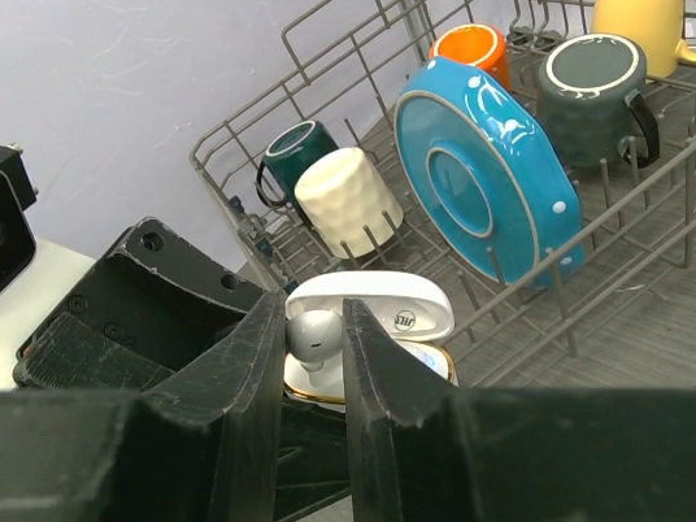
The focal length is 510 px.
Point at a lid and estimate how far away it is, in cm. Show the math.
Pixel: (410, 305)
Edges: (295, 290), (452, 313)
Size in the image = √((452 - 295)² + (313 - 290)²) = 159 px
Actual size ≈ 4.7 cm
Depth = focal length · actual size / size in the image = 510 · 4.7 / 159 = 15.1 cm
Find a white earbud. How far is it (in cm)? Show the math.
Pixel: (312, 331)
Edges: (314, 310), (314, 370)
Size in the image = 370 - 310 = 60 px
Actual size ≈ 1.8 cm
Depth = focal length · actual size / size in the image = 510 · 1.8 / 60 = 15.3 cm
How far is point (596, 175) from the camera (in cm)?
48.7
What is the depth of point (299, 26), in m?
0.710
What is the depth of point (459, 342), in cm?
46.2
